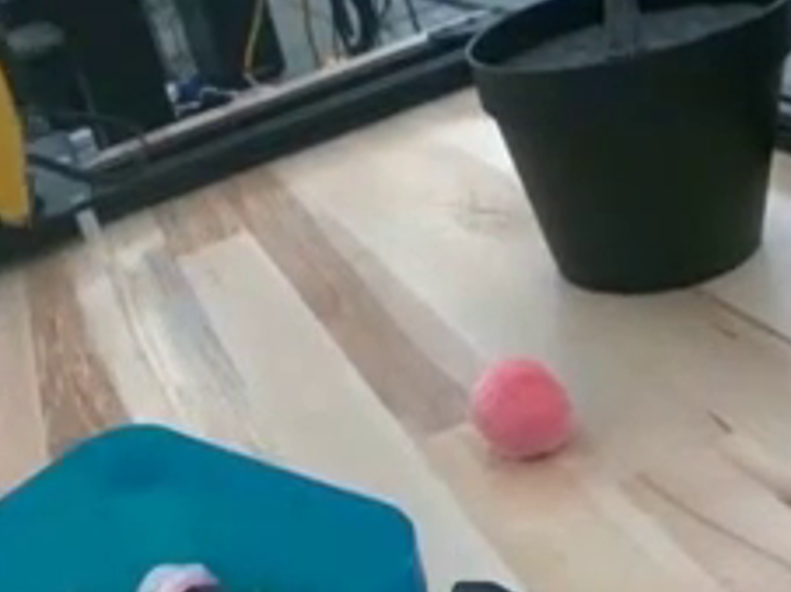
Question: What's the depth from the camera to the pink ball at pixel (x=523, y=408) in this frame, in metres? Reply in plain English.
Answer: The pink ball at pixel (x=523, y=408) appears at a camera distance of 0.375 metres.

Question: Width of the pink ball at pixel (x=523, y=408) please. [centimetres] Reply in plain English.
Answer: For the pink ball at pixel (x=523, y=408), the width is 3.1 centimetres.

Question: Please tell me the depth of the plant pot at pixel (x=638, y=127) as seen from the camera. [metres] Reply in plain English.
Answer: The estimated depth of the plant pot at pixel (x=638, y=127) from the camera is 0.402 metres.

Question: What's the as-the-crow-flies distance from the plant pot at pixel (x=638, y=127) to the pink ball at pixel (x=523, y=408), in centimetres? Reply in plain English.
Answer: Taking depth into account, the plant pot at pixel (x=638, y=127) and the pink ball at pixel (x=523, y=408) are 11.4 centimetres apart.

